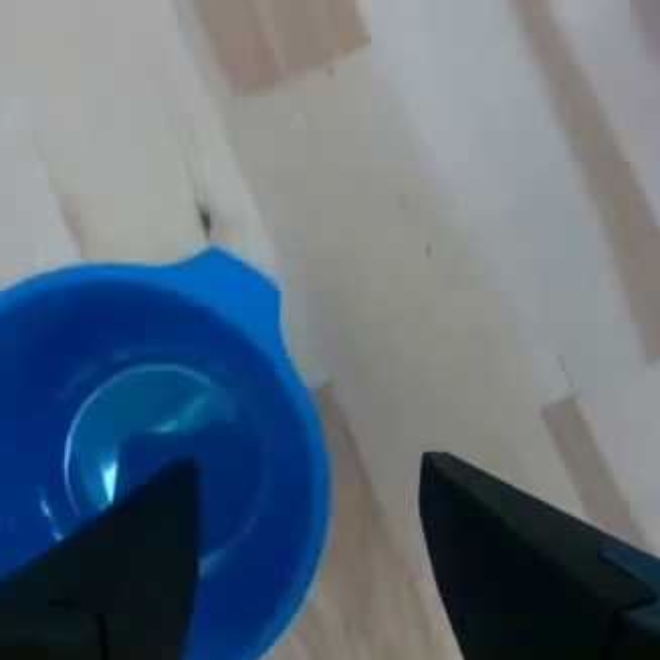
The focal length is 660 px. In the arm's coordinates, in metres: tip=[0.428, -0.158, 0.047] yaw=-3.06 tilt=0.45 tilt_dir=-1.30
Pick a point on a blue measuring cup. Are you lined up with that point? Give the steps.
Blue measuring cup: at (101, 455)
Going straight down, the gripper lands at: (309, 483)
Gap right in the image ≈ -0.050 m
Gap up in the image ≈ 0.002 m
Image right, in the arm's axes = (cos(yaw), sin(yaw)) = (cos(-3.06), sin(-3.06)) = (-0.997, -0.082)
Image up, in the arm's axes = (-sin(yaw), cos(yaw)) = (0.082, -0.997)
Move = gap right * image right + gap up * image up = -0.050 * (-0.997, -0.082) + 0.002 * (0.082, -0.997) = (0.050, 0.002) m
Goal = tip + move = (0.428, -0.158) + (0.050, 0.002) = (0.478, -0.156) m
Length of the move = sqrt(0.050^2 + 0.002^2) = 0.050 m
Lined up (within 0.02 m)? 0.050 >= 0.02, so no
